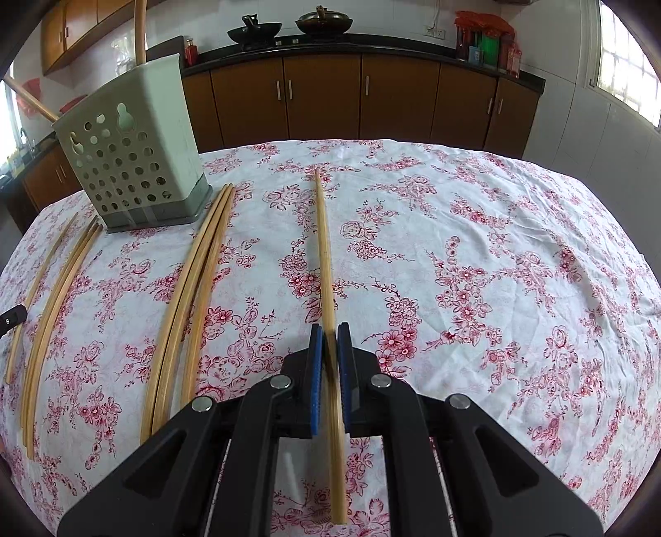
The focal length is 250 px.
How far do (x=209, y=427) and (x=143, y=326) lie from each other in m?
0.114

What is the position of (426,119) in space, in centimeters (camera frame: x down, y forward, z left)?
(-80.4, 113.6, -51.8)

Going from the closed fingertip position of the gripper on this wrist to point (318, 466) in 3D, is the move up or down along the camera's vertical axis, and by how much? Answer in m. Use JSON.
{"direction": "down", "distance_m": 0.050}

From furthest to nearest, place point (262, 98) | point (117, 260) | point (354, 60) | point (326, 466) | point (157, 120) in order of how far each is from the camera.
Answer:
point (262, 98)
point (354, 60)
point (117, 260)
point (157, 120)
point (326, 466)

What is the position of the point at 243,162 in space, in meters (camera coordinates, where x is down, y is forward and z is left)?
(-0.121, 0.263, 0.098)

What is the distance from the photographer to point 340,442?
0.092m

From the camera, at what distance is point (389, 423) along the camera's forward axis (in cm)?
5.9

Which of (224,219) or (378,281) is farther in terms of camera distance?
(224,219)

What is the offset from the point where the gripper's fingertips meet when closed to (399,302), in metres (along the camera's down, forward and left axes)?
(-0.017, 0.013, -0.039)

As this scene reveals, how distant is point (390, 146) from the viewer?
0.288m

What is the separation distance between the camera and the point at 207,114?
3.455ft

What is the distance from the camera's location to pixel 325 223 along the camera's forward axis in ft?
0.606

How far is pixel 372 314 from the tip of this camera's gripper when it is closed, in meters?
0.026

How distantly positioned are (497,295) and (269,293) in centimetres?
14.7

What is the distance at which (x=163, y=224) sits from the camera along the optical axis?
7.62 inches

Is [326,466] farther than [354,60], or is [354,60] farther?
[354,60]

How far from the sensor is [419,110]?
109.8 centimetres

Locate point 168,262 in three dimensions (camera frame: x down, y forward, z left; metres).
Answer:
(-0.004, 0.164, 0.121)

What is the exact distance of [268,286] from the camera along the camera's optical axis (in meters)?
0.151

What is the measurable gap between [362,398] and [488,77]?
160.2 centimetres

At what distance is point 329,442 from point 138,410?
0.106 m

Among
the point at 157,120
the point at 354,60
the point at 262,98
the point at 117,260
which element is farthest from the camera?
the point at 262,98

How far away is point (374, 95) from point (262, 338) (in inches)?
51.73

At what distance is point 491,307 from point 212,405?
15.7 centimetres

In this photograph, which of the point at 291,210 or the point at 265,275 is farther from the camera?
the point at 291,210

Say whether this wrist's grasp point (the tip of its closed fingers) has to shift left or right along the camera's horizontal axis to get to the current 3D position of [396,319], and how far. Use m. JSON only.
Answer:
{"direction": "right", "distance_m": 0.035}

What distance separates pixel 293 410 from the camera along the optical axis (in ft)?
0.221
